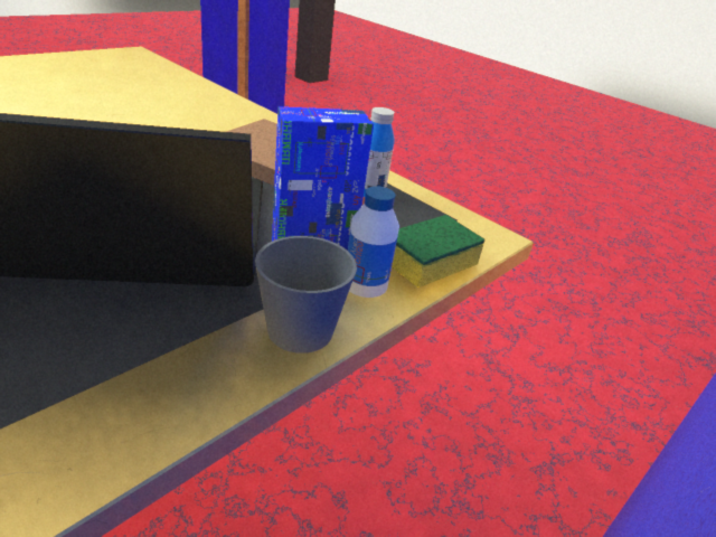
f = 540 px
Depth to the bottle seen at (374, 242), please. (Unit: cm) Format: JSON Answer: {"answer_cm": 55.0}
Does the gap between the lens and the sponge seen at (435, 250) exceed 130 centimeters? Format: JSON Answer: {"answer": false}
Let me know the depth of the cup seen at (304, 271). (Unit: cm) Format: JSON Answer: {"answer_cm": 53.5}
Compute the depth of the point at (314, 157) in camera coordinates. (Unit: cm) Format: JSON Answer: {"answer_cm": 53.7}
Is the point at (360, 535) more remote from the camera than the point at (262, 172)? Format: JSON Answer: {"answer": true}
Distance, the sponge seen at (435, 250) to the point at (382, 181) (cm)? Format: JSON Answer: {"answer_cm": 19.4}
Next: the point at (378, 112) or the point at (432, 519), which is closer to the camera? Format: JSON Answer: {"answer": "point at (378, 112)"}
